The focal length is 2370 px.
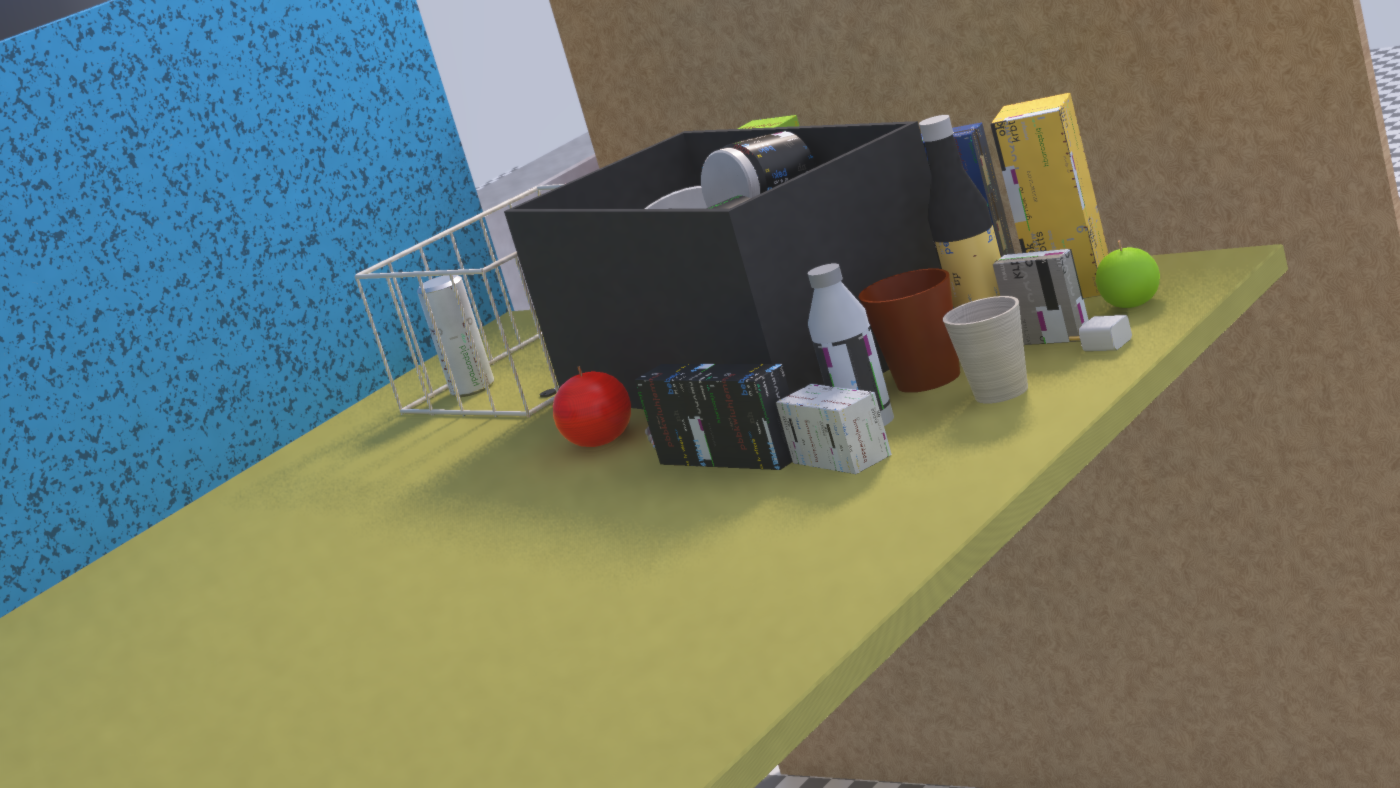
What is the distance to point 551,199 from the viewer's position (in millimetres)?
2559

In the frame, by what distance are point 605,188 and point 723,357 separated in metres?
0.352

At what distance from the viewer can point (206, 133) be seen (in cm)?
266.2

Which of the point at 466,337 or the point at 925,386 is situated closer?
the point at 925,386

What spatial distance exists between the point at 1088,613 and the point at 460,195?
0.970 m

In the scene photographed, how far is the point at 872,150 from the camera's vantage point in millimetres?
2342

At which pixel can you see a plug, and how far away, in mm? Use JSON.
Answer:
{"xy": [1104, 333], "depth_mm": 2230}

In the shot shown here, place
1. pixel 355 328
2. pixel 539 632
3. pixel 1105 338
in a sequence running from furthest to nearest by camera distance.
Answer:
1. pixel 355 328
2. pixel 1105 338
3. pixel 539 632

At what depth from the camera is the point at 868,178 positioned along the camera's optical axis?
7.679 ft

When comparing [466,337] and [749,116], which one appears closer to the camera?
[466,337]

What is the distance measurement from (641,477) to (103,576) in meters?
0.600

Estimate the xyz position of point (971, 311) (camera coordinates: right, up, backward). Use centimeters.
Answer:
(25.4, 7.7, -222.1)

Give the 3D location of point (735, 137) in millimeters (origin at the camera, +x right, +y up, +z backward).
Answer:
(39, 281, -2597)

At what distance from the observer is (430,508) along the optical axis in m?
2.364

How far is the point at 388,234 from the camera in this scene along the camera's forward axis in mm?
2883

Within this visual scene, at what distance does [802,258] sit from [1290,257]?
2.346 ft

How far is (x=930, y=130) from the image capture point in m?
2.297

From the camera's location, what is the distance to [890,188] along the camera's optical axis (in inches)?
92.91

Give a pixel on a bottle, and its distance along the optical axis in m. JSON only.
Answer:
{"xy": [844, 338], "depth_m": 2.185}
